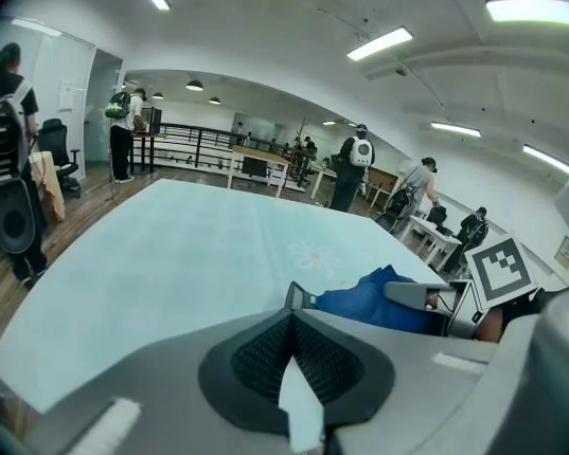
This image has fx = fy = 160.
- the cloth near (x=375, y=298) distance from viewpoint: 208 mm
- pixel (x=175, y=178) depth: 2613 mm
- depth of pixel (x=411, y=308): 154 mm
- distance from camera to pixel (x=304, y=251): 428 mm
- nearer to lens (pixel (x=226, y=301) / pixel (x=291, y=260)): Pixel (x=226, y=301)
